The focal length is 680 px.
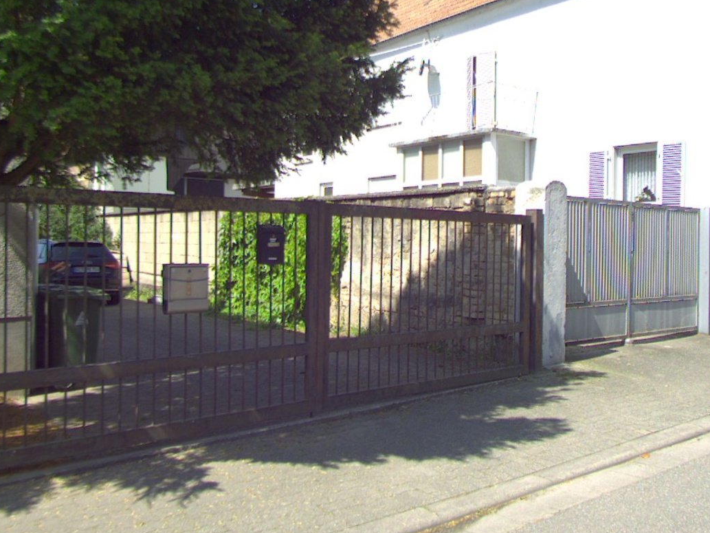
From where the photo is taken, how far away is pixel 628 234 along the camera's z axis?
30.0 ft

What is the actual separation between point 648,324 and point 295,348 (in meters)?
4.92

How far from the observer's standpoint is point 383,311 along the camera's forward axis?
9.79 m

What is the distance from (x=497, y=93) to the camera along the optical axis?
1564 centimetres

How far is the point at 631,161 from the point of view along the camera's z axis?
1349 centimetres

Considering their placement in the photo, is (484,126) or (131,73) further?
(484,126)

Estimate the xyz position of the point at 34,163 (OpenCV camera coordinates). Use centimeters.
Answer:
(-263, -82, 559)

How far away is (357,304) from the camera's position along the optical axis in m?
10.3

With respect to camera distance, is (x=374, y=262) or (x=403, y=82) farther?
(x=374, y=262)

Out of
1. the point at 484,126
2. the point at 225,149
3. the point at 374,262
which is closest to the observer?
the point at 225,149

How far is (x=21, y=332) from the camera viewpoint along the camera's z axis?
6133 millimetres

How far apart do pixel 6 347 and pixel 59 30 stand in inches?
144

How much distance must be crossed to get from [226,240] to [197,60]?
873 centimetres

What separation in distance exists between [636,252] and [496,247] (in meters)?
3.24

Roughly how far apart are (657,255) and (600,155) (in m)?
4.43

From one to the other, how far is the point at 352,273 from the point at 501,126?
5538 millimetres

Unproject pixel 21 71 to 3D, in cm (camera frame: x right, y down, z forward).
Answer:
(-165, -93, 335)

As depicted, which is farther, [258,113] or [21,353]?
[21,353]

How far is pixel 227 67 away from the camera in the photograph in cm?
421

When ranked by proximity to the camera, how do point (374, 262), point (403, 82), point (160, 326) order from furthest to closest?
1. point (160, 326)
2. point (374, 262)
3. point (403, 82)

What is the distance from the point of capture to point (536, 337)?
740 centimetres

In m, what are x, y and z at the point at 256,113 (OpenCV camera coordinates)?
(-0.65, -0.97, 4.45)

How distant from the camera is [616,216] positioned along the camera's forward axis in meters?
8.98
